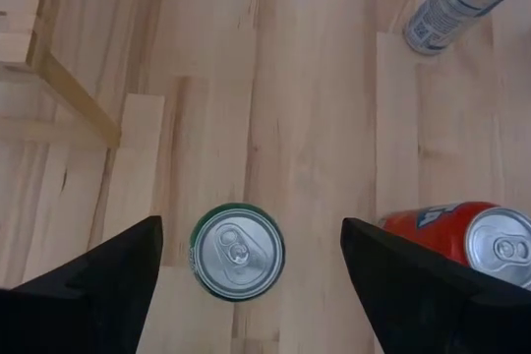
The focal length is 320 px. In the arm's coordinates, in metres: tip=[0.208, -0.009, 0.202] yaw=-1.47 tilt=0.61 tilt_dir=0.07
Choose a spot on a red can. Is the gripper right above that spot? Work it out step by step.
Red can: at (465, 241)
Spot straight below the gripper: (245, 248)
Error right in the image ≈ 0.146 m
Error up in the image ≈ 0.004 m
Image right, in the arm's axes = (cos(yaw), sin(yaw)) = (cos(-1.47), sin(-1.47)) = (0.101, -0.995)
Image up, in the arm's axes = (-sin(yaw), cos(yaw)) = (0.995, 0.101)
Move = error right · image right + error up · image up = 0.146 · (0.101, -0.995) + 0.004 · (0.995, 0.101) = (0.019, -0.145) m
New position = tip + move = (0.208, -0.009) + (0.019, -0.145) = (0.227, -0.154) m
Length of the move = √(0.019² + (-0.145)²) = 0.146 m
Lined up (within 0.02 m)? 0.146 ≥ 0.02, so no
